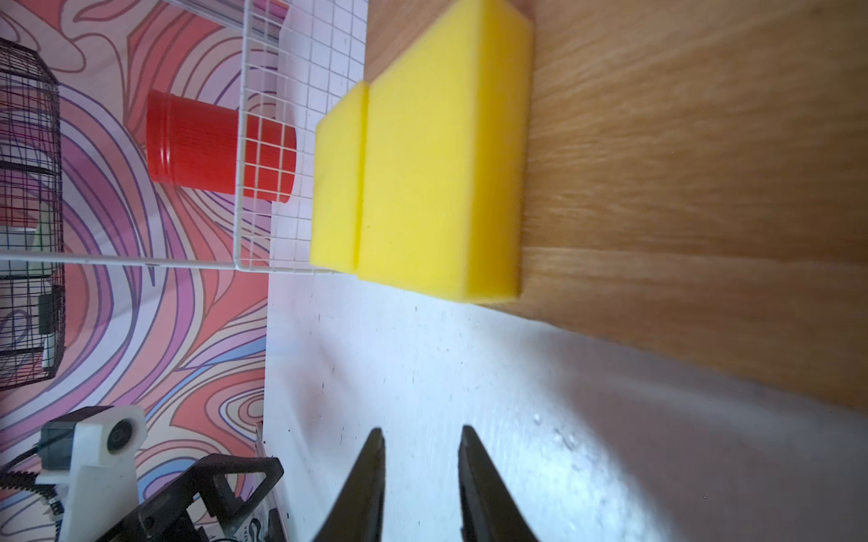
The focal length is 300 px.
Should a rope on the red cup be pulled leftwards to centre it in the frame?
No.
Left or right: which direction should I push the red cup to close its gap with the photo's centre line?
Right.
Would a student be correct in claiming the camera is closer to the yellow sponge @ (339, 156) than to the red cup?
Yes.
